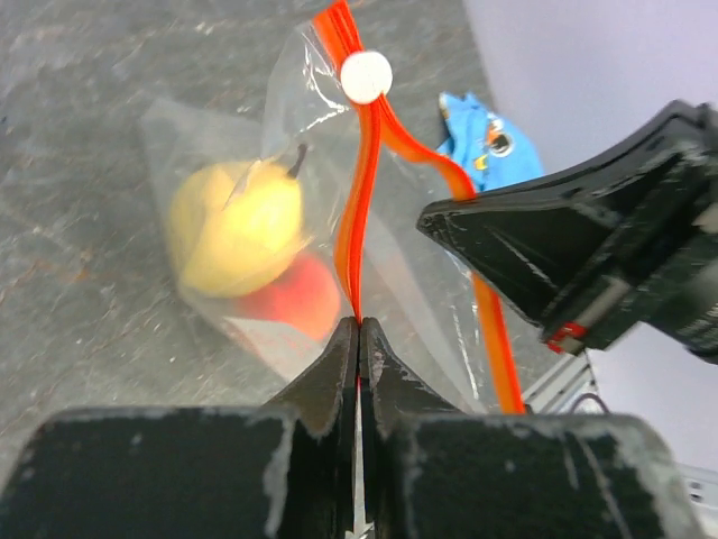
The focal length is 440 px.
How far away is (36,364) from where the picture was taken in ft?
0.910

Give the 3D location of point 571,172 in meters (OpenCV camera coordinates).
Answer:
(0.092, -0.043, 0.194)

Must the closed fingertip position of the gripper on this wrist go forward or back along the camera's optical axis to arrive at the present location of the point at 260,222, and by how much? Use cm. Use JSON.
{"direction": "forward", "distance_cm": 12.8}

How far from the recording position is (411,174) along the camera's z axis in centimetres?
54.2

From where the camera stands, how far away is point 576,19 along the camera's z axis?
0.621m

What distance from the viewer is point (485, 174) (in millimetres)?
617

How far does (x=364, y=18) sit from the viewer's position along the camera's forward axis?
1.755 ft

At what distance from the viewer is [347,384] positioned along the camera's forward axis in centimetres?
9.0

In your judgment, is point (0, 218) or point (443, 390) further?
point (443, 390)

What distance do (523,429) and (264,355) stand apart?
0.364 meters

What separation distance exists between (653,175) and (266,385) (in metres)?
0.319

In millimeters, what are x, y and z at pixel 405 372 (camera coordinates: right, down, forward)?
(9, 23, 96)

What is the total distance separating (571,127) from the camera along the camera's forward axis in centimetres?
65.9

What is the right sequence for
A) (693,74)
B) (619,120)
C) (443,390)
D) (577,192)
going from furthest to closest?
1. (619,120)
2. (693,74)
3. (443,390)
4. (577,192)

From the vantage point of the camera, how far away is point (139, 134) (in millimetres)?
343

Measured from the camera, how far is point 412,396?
8.2 cm

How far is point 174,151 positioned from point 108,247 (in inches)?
3.81

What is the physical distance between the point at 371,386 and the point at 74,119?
33.8 centimetres

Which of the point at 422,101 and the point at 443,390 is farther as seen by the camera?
the point at 422,101

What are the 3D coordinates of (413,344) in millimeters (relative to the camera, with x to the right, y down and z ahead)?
(53, 85, 493)

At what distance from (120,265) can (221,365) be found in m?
0.108

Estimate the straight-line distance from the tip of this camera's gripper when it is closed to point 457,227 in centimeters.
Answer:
9.4

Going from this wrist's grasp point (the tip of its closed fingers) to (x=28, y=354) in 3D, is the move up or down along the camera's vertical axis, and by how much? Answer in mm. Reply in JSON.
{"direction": "down", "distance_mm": 35}

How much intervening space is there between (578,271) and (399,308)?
1.009ft

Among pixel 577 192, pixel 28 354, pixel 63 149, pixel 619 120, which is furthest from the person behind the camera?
pixel 619 120

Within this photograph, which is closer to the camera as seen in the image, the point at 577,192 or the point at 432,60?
the point at 577,192

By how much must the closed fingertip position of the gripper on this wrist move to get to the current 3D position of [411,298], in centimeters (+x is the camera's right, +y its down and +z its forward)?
(5.4, 1.5, 35.5)
